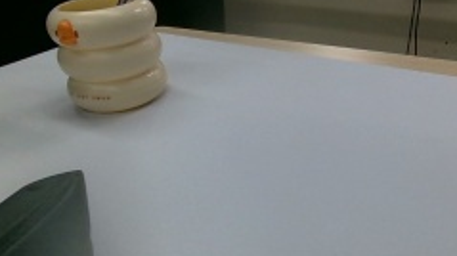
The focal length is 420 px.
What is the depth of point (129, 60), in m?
0.39
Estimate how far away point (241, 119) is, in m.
0.38
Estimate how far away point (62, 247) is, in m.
0.08
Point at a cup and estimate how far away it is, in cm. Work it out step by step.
Location: (108, 52)
Opposite edges: (57, 61), (161, 44)
Size in the image = √((161 − 57)² + (61 − 44)²) = 105 px
Actual size ≈ 9.8 cm
Distance = focal length × actual size / size in the image = 420 × 9.8 / 105 = 39.2 cm
